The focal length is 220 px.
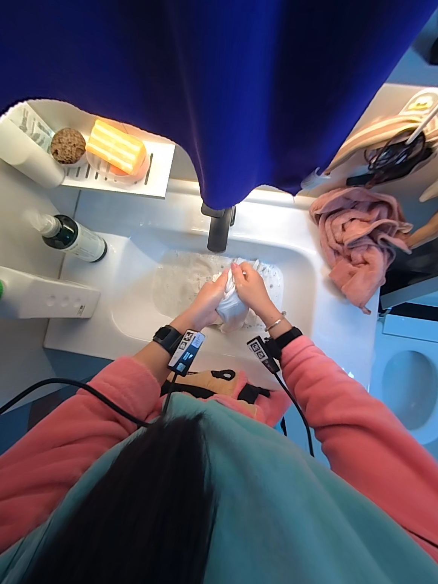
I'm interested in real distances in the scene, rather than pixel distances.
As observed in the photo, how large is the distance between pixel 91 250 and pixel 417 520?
2.084 ft

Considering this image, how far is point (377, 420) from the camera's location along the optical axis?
0.273 m

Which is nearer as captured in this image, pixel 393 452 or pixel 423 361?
pixel 393 452

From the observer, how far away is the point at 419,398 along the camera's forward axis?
95.0cm

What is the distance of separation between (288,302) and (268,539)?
50.8cm

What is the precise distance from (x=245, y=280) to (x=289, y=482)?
0.327 metres

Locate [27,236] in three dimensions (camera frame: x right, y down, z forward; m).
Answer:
(-0.415, -0.121, 0.472)

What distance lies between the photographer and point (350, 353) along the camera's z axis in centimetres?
52.5

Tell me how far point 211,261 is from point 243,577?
57.9 cm

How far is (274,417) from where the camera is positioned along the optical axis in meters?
0.408

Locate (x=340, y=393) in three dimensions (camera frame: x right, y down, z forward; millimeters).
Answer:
(181, 150, 323)

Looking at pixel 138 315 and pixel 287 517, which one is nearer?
pixel 287 517

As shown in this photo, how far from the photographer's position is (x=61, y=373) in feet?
1.892

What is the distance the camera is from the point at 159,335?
14.99 inches

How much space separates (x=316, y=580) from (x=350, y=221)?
52.6cm

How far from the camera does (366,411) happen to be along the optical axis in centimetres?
29.1

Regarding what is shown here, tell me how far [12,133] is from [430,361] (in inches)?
58.69

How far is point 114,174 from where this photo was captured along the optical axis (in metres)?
0.450

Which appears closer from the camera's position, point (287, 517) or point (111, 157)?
point (287, 517)

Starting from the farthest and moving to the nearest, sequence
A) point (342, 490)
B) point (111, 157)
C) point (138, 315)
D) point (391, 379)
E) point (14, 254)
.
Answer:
point (391, 379)
point (138, 315)
point (14, 254)
point (111, 157)
point (342, 490)

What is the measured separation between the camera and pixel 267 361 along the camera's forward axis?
1.269 ft

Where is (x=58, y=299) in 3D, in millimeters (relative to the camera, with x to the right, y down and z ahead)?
(-316, 15, 428)

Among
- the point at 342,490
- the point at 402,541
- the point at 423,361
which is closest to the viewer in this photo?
the point at 402,541
